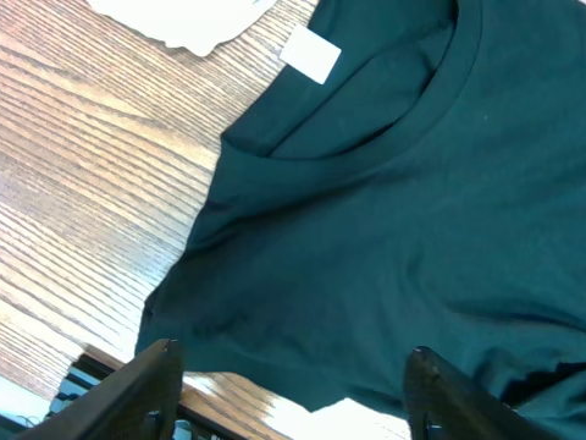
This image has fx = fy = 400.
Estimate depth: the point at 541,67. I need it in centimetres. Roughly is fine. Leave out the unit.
28
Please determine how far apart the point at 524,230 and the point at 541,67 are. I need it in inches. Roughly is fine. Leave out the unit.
5
